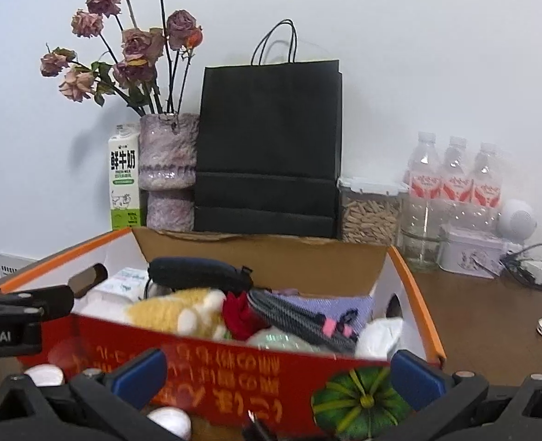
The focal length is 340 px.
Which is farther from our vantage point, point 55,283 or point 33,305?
point 55,283

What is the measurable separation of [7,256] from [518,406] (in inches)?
57.14

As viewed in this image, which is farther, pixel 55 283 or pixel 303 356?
pixel 55 283

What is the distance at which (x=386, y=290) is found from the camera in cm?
33.4

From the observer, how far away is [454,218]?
0.558m

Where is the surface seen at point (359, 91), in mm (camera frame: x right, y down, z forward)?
(170, -258, 634)

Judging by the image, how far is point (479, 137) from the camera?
58.0 centimetres

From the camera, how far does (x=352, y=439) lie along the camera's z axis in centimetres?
17.6

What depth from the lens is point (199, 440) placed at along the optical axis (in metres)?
0.181

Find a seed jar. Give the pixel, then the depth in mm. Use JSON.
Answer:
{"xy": [370, 216], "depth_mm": 562}

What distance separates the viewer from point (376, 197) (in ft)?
1.818

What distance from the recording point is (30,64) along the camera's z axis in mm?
852

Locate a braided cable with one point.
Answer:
(303, 322)

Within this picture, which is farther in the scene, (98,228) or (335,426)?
(98,228)

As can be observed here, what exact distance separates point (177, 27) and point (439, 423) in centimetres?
62.1

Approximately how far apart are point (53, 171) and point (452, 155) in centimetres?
104.4

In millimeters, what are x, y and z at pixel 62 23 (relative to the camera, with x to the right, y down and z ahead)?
(-637, -638, 792)

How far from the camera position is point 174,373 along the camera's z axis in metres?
0.188

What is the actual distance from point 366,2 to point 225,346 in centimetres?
70.3

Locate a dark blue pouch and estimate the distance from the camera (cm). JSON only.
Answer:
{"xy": [196, 271], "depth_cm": 29.0}
